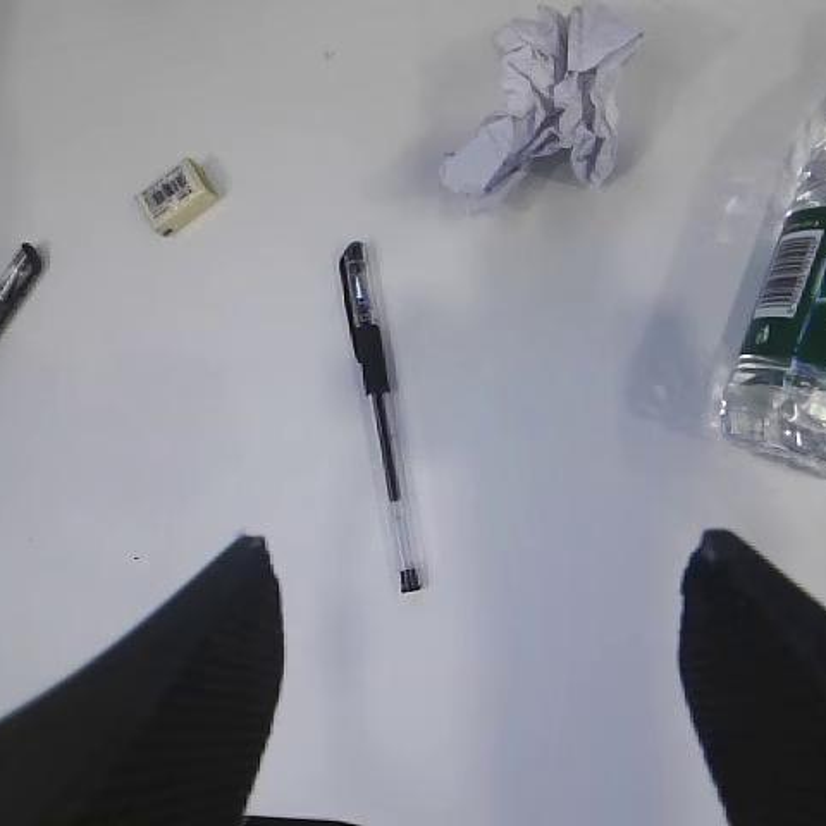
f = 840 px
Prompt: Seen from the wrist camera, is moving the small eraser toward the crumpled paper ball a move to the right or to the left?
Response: Right

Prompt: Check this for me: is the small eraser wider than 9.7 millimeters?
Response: Yes

